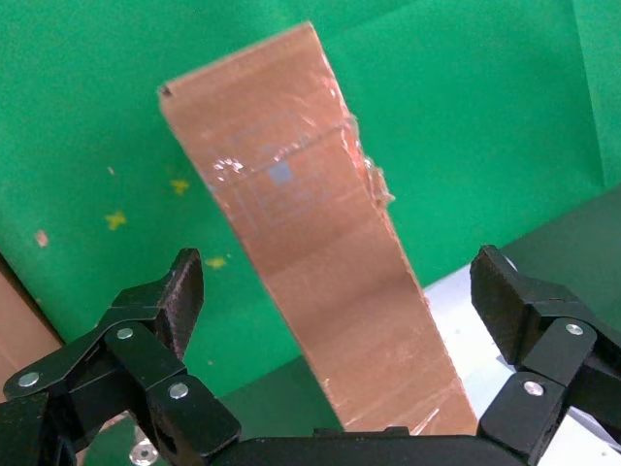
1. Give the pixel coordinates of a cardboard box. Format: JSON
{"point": [325, 252]}
